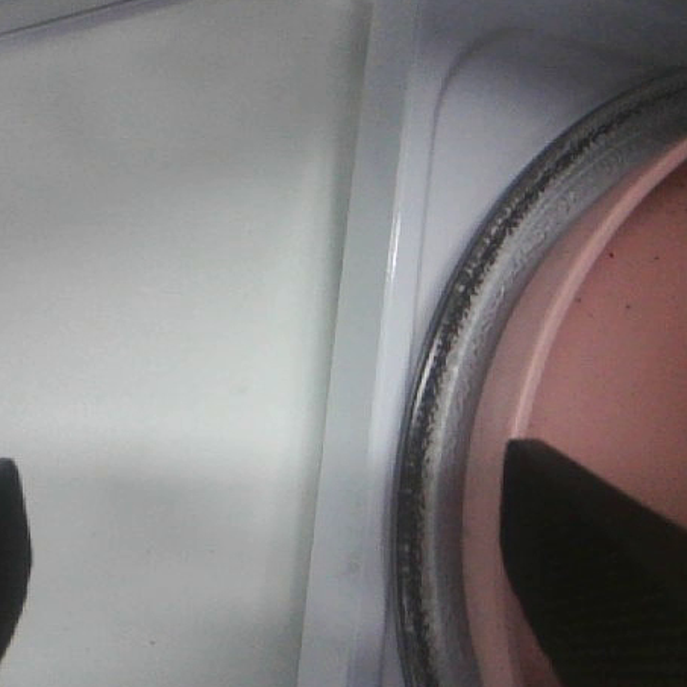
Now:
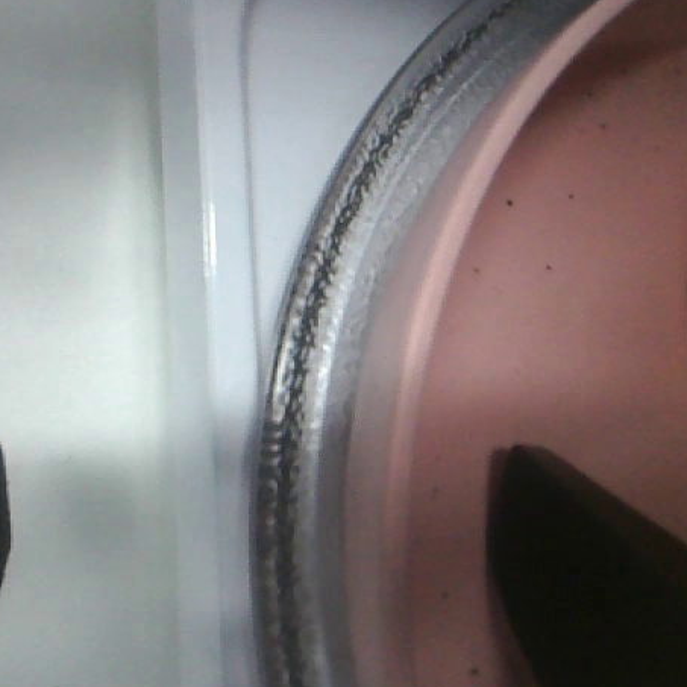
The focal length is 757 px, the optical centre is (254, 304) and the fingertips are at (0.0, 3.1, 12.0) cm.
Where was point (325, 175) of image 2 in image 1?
[476, 213]
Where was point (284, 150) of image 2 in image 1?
[453, 188]
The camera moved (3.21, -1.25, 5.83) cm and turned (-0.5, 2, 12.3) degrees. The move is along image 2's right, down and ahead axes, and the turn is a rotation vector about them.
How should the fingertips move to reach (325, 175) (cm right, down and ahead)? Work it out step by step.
Match in image 1: (476, 213)
Lens distortion: small
Corrected for the turn = (476, 213) rotated by (0.5, -2, -12.3) degrees = (423, 165)
Parallax in x = 423 - 325 = 98 px
Pixels from centre = 423 - 254 = 169 px
Depth = (focal length * move right - pixels from centre * move ahead) / parallax = (757 * 3.21 - 169 * 5.83) / 98 = (2429.97 - 985.27) / 98 = 1444.7 / 98 = 14.7 cm
Right of the camera = (x - centre x) * depth / focal length = (325 - 254) * 14.7 / 757 = 1.4 cm
Down from the camera = (y - centre y) * depth / focal length = (175 - 304) * 14.7 / 757 = -2.5 cm
From the fingertips = (right, down, depth) - fingertips = (1.4, -2.5, 14.7) - (0.0, 3.1, 12.0) = (1.4, -5.6, 2.7) cm
Would closing now pinch that exact spot? no
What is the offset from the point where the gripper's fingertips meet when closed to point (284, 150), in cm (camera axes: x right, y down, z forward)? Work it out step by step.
Match in image 1: (453, 188)
Lens distortion: small
Corrected for the turn = (453, 188) rotated by (0.5, -2, -12.3) degrees = (396, 146)
Parallax in x = 396 - 284 = 112 px
Pixels from centre = 396 - 254 = 142 px
Depth = (focal length * move right - pixels from centre * move ahead) / parallax = (757 * 3.21 - 142 * 5.83) / 112 = (2429.97 - 827.86) / 112 = 1602.11 / 112 = 14.3 cm
Right of the camera = (x - centre x) * depth / focal length = (284 - 254) * 14.3 / 757 = 0.6 cm
Down from the camera = (y - centre y) * depth / focal length = (150 - 304) * 14.3 / 757 = -2.9 cm
From the fingertips = (right, down, depth) - fingertips = (0.6, -2.9, 14.3) - (0.0, 3.1, 12.0) = (0.6, -6.0, 2.3) cm
Would closing now pinch that exact spot? no
